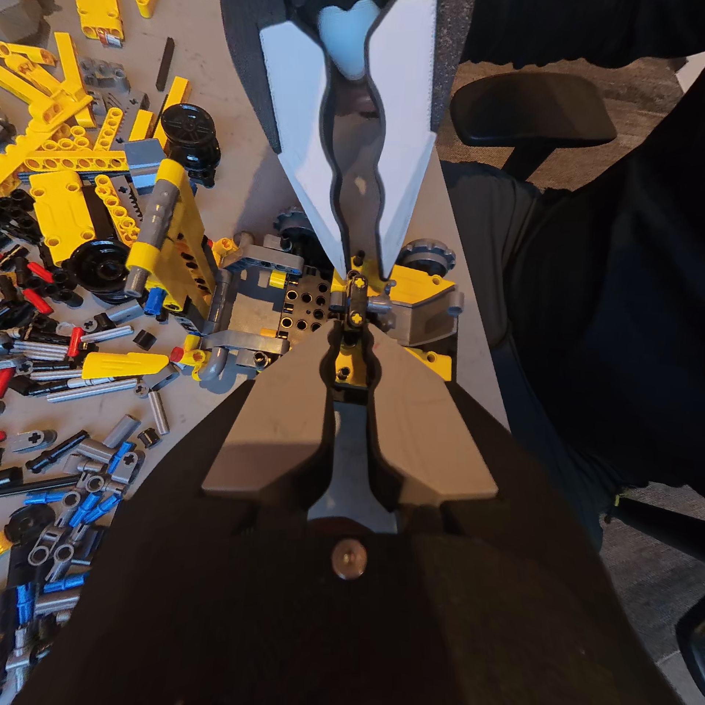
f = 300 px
sensor-to-pixel (694,159) distance:
8.2 in
distance between the table located at (248,191) and pixel (633,474):
17.3 in
viewer distance to pixel (156,383):
6.2 in
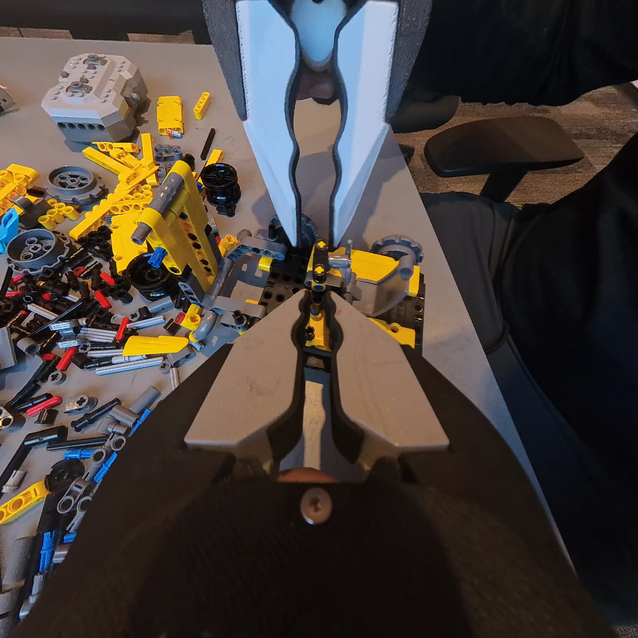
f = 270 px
sensor-to-rigid yellow model located at (376,272) distance:
6.8 in
distance between pixel (607,440) and the small black connector located at (319,265):
12.6 in
viewer distance to pixel (432,52):
9.3 in
